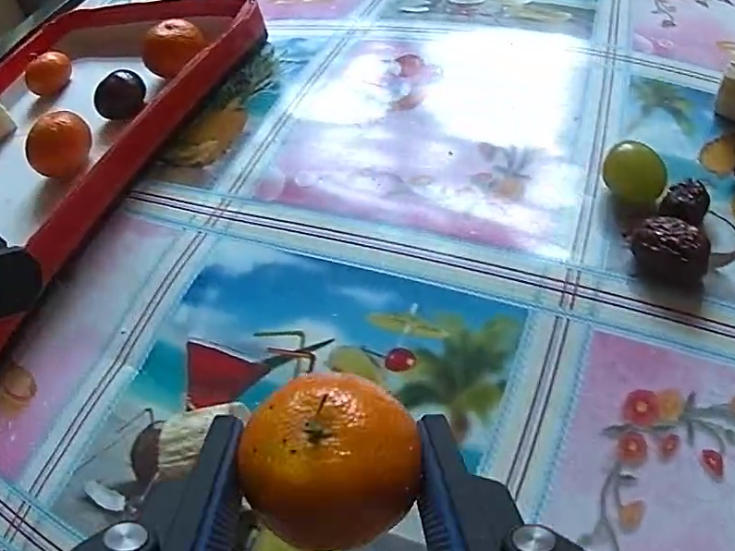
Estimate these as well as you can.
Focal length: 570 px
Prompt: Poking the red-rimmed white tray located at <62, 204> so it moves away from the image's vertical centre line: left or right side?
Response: Right

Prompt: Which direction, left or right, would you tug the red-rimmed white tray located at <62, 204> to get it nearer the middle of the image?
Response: Right

